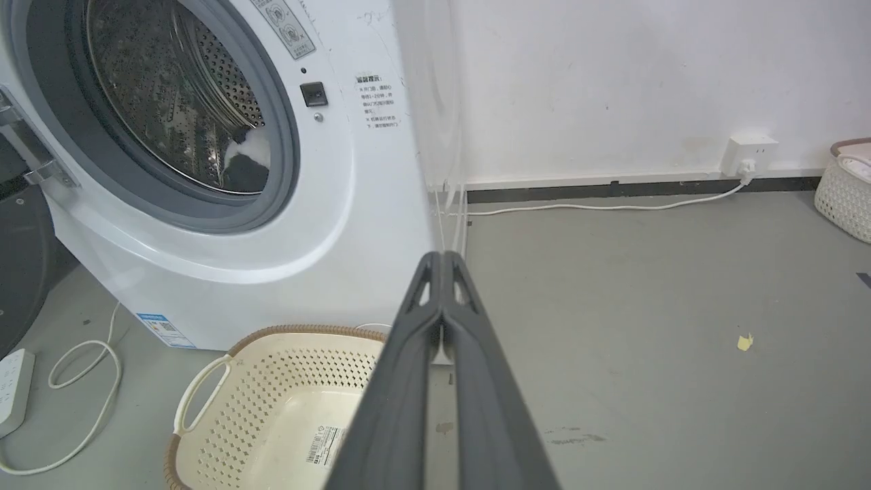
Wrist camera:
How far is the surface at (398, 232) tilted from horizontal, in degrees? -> 87
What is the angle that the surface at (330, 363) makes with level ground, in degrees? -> 82
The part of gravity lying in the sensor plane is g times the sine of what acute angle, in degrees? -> 50
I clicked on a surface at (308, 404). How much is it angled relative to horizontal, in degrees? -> 2
